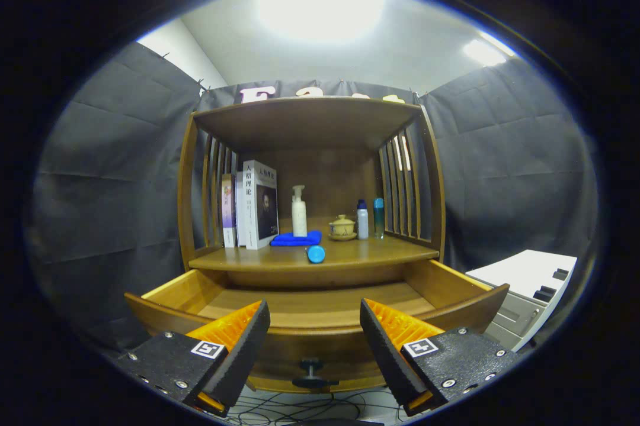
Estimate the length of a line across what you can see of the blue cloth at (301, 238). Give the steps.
Real size ≈ 13.9 cm
Edge pixels: (272, 240), (321, 237)
Size in the image = √((321 − 272)² + (240 − 237)²) = 49 px
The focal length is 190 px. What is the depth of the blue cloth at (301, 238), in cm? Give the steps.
Depth = focal length × real size / size in the image = 190 × 13.9 / 49 = 53.9 cm
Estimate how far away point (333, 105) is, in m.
0.374
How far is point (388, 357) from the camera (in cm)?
6.8
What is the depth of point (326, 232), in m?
0.694
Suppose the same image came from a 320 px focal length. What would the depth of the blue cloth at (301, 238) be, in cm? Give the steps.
Depth = focal length × real size / size in the image = 320 × 13.9 / 49 = 90.8 cm
